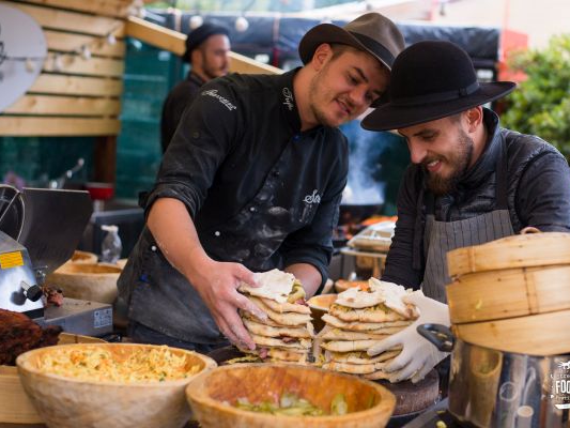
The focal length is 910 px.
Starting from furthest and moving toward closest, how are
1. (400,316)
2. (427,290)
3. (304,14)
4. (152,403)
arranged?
(304,14), (427,290), (400,316), (152,403)

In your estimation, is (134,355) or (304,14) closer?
(134,355)

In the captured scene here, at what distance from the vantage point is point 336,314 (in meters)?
2.57

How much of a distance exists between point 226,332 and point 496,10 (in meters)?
10.7

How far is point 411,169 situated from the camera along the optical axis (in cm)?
327

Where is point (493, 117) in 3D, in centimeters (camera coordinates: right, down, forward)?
(70, -32, 305)

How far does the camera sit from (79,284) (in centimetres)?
440

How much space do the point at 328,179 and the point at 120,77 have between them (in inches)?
223

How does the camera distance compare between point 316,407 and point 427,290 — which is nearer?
point 316,407

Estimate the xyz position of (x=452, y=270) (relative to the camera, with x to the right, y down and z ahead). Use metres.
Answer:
(0.39, 0.13, 2.10)

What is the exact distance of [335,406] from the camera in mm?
2102

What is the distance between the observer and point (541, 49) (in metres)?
10.4

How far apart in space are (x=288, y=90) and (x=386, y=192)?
3766 mm

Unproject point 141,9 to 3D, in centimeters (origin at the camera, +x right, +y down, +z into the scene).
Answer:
(-134, -191, 850)

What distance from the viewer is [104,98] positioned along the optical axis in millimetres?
8630

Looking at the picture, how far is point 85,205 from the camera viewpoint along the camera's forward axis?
3.17 meters

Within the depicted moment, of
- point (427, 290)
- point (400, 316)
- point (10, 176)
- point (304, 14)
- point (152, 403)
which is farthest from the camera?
point (304, 14)

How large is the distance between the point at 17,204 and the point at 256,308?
0.94 meters

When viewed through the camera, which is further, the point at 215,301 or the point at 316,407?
the point at 215,301

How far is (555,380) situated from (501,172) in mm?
1096

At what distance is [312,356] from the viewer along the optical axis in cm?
276

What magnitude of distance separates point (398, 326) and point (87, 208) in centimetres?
124

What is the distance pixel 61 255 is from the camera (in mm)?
3260
